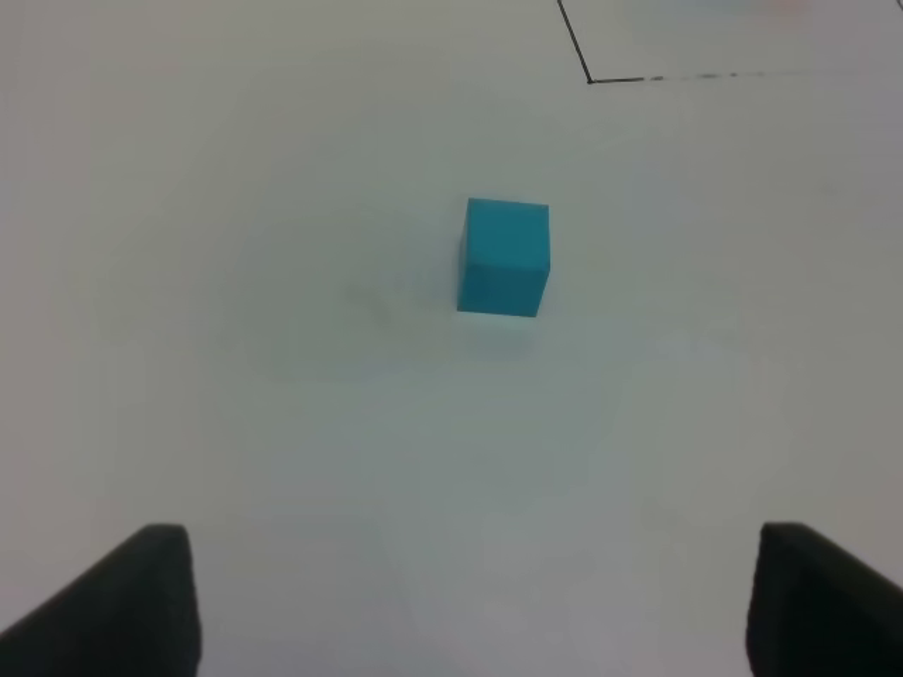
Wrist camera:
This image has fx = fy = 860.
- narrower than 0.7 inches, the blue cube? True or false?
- False
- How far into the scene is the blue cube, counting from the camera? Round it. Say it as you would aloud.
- Sixteen inches
